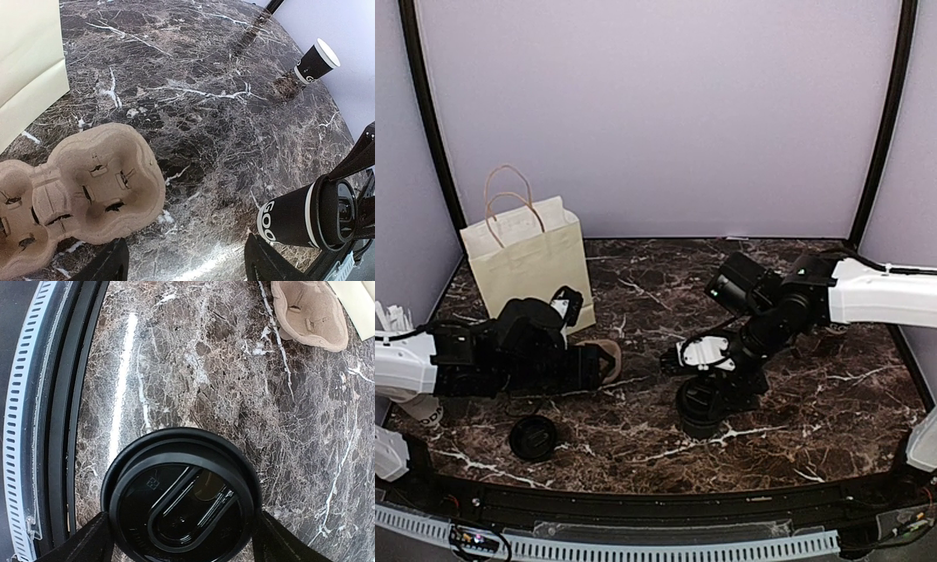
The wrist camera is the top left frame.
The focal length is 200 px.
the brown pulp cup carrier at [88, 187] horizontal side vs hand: Left
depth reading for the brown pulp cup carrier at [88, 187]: 19.4 cm
